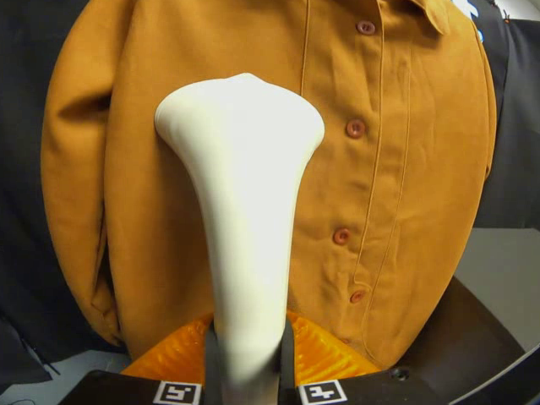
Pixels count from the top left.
Q1. How much farther from the camera is the ochre-brown button-up shirt near (407, 159) than the white garment steamer near (247, 218)?
a) 10.0 cm
b) 26.3 cm
c) 16.3 cm
A1. a) 10.0 cm

Q2. Judging from the image, how far is the ochre-brown button-up shirt near (407, 159) from the button placket near (355, 128)?
a) 12.4 cm
b) 6.0 cm
c) 1.4 cm
d) 2.9 cm
A2. b) 6.0 cm

Q3. Quick check: how far is the white garment steamer near (247, 218) from the point at (160, 139)?
a) 10.2 cm
b) 2.8 cm
c) 5.3 cm
d) 19.7 cm
A3. a) 10.2 cm

Q4. Give me the depth of the button placket near (355, 128).
a) 14.1 cm
b) 19.8 cm
c) 27.8 cm
d) 39.0 cm
A4. b) 19.8 cm

